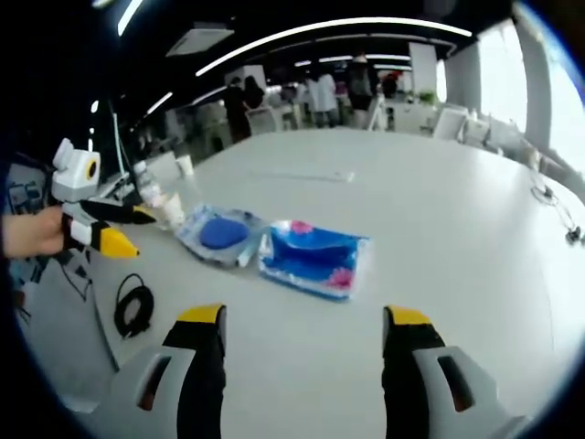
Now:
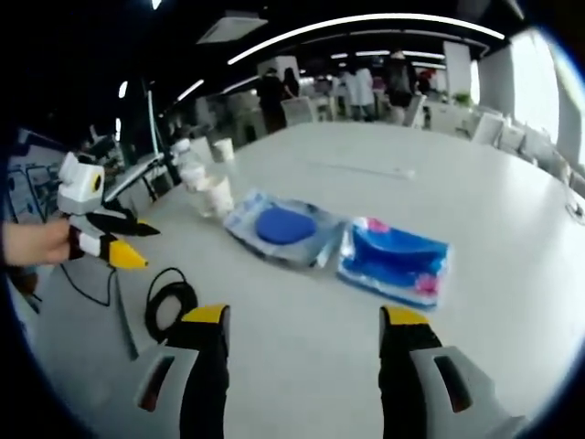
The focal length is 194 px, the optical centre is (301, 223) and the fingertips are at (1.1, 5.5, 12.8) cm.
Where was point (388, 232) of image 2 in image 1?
[311, 232]
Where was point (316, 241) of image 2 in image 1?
[245, 245]
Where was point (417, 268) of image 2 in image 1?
[331, 262]
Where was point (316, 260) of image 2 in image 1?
[238, 260]
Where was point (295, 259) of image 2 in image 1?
[226, 260]
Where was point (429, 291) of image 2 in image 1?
[342, 284]
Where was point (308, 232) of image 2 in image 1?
[240, 237]
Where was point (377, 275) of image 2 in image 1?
[293, 271]
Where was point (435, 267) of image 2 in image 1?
[349, 261]
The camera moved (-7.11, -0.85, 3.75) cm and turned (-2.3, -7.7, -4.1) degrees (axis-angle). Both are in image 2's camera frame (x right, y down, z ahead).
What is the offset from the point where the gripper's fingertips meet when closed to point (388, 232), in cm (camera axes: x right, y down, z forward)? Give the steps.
Match in image 1: (311, 232)
Lens distortion: too large to triangulate
Depth ≈ 26.0 cm
Right of the camera ≈ 12.6 cm
Down from the camera ≈ 1.4 cm
Offset = (right, down, depth) - fingertips = (12.6, 1.4, 26.0) - (1.1, 5.5, 12.8) = (11.5, -4.1, 13.2) cm
Would closing now pinch that exact spot? no
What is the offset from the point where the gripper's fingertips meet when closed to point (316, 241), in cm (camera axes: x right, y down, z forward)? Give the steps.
Match in image 1: (245, 245)
Lens distortion: small
Corrected for the turn = (245, 245) rotated by (2.3, 7.7, 4.1) degrees = (271, 234)
Parallax in x = 271 - 316 = -45 px
Pixels from centre = 271 - 301 = -30 px
Depth = (focal length × move right - pixels from centre × move ahead) / parallax = (194 × (-7.11) - (-30) × 3.75) / (-45) = (-1379.34 - (-112.5)) / (-45) = -1266.84 / (-45) = 28.2 cm
Right of the camera = (x - centre x) × depth / focal length = (316 - 301) × 28.2 / 194 = 2.2 cm
Down from the camera = (y - centre y) × depth / focal length = (241 - 223) × 28.2 / 194 = 2.6 cm
Offset = (right, down, depth) - fingertips = (2.2, 2.6, 28.2) - (1.1, 5.5, 12.8) = (1.1, -2.9, 15.4) cm
Would closing now pinch that exact spot? no
